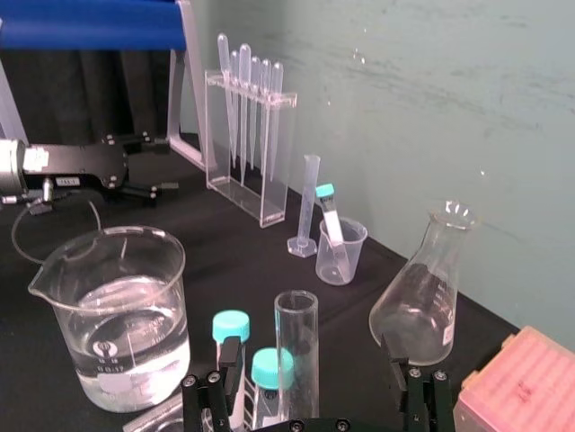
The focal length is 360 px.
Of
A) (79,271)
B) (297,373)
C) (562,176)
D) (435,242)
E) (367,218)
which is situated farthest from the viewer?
(367,218)

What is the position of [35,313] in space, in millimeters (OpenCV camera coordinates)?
(-258, 93, 353)

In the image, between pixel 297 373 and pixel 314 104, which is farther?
pixel 314 104

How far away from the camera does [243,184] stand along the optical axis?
0.63 meters

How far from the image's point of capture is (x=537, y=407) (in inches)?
10.15

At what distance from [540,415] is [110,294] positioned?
1.098 ft

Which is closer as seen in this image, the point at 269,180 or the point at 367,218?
the point at 269,180

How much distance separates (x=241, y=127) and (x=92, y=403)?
0.39 m

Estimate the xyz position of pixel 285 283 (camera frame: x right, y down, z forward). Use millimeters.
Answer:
(-7, 75, 425)

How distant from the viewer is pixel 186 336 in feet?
0.95

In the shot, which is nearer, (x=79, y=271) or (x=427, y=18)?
(x=79, y=271)

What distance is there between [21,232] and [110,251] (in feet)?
0.91

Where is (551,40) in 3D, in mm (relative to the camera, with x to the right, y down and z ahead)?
(373, -260, 503)

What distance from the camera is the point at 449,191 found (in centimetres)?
68.4

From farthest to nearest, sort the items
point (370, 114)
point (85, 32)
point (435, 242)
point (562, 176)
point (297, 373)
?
point (370, 114)
point (562, 176)
point (85, 32)
point (435, 242)
point (297, 373)

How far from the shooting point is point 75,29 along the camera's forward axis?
47.6 centimetres

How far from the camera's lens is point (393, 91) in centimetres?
72.3

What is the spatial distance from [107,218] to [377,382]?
1.385 feet

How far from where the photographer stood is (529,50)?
0.53 m

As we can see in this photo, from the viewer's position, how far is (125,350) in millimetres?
237

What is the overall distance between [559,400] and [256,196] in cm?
45.3

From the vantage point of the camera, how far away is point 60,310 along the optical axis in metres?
0.22

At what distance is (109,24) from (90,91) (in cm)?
51.1
